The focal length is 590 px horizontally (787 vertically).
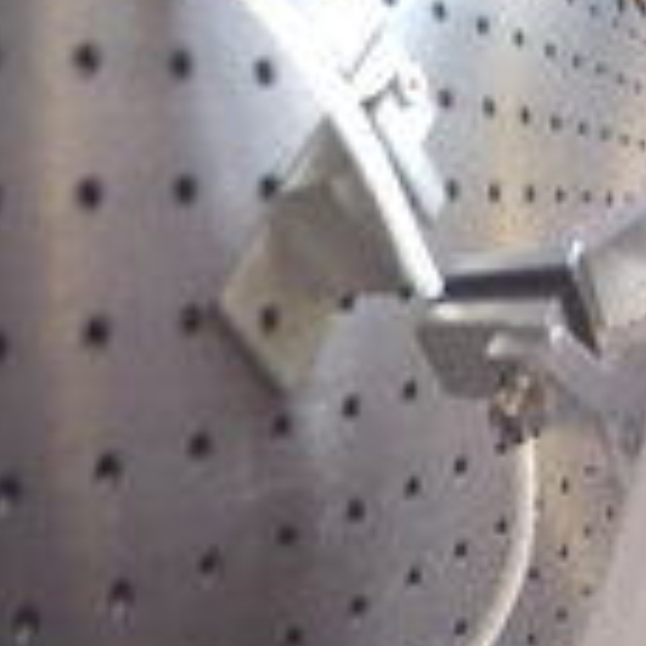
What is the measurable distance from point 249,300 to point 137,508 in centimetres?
4.8

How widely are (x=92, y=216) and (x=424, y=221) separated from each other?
85mm

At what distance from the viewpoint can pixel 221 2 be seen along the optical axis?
14.6 cm

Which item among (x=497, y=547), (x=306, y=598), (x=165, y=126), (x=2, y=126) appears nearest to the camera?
(x=2, y=126)

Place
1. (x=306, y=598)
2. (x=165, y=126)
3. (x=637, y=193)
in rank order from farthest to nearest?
(x=637, y=193) → (x=306, y=598) → (x=165, y=126)

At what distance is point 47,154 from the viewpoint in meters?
0.12

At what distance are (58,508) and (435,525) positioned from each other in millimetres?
125

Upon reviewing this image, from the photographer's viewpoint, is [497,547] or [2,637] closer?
[2,637]

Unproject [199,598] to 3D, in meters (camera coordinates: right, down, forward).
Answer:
(-0.032, 0.054, 0.146)

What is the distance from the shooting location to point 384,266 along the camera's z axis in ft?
0.48

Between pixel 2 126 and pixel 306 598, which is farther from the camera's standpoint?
pixel 306 598

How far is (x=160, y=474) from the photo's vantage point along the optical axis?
140mm

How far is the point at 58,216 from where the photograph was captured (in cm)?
12.4

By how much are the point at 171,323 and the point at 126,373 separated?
0.01 metres

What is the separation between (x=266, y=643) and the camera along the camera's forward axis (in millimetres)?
158

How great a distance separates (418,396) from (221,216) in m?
0.08

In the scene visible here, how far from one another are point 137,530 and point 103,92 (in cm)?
8.0

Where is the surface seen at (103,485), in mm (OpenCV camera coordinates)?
(-52, 29, 131)

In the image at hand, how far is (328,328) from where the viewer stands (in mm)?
169

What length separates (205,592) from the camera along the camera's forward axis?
14.7 cm

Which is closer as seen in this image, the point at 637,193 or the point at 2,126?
the point at 2,126

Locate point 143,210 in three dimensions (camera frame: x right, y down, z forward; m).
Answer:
(-0.043, -0.020, 0.136)

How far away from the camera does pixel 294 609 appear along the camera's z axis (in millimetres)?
164
